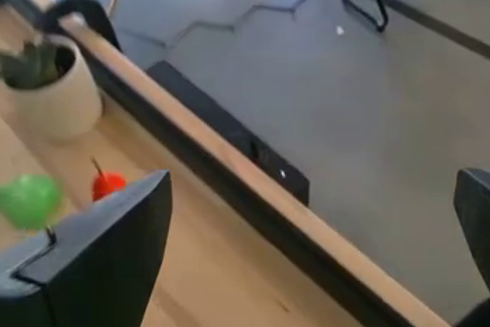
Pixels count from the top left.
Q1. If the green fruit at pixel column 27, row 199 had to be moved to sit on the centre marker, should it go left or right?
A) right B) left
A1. A) right

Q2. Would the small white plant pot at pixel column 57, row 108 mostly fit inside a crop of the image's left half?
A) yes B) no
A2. A) yes

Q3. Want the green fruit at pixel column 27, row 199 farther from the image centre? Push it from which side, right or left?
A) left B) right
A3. B) right

